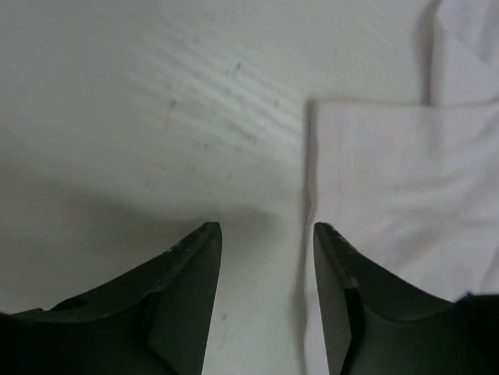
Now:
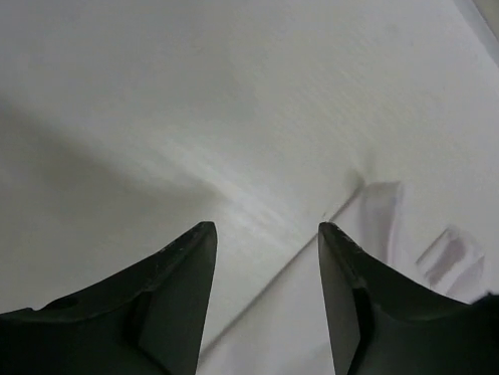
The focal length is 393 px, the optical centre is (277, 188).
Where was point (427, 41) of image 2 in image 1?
out of view
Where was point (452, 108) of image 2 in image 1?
out of view
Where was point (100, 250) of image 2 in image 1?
out of view
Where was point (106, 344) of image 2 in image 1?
on the gripper
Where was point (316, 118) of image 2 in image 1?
out of view
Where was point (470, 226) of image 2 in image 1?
out of view
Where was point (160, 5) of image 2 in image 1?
out of view
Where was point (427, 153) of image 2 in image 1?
out of view
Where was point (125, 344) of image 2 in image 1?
on the gripper
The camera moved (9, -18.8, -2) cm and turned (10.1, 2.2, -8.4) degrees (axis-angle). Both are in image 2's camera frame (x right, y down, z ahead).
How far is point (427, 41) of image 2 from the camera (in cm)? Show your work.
Match in image 1: out of view, so can't triangulate
Estimated depth ≈ 25.6 cm
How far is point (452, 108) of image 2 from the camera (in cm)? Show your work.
Match in image 1: out of view, so can't triangulate
Estimated depth ≈ 27.5 cm
